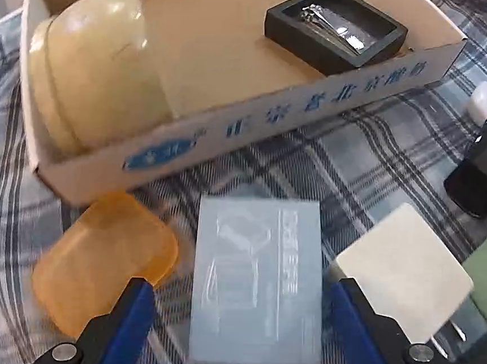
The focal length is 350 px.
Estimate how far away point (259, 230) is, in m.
0.128
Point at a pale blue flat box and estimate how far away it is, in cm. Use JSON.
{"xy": [255, 284], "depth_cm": 11.8}
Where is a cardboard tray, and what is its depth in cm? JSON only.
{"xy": [283, 111], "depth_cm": 14.9}
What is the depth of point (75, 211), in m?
0.150
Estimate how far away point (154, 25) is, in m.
0.205
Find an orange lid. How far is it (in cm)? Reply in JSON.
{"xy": [105, 258], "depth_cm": 12.3}
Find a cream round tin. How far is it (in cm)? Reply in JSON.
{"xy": [96, 72], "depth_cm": 10.6}
